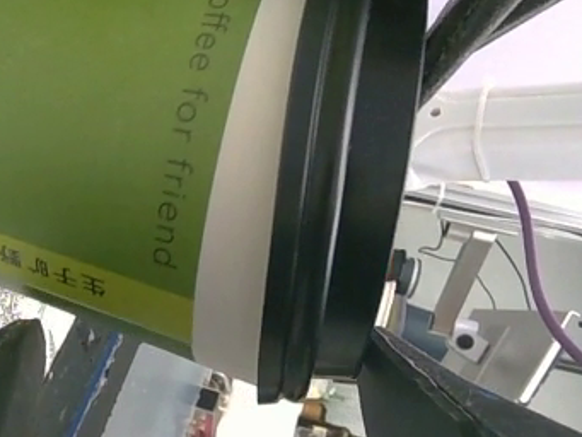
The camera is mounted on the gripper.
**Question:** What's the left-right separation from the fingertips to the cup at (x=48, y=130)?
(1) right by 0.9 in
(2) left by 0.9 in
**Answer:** 2

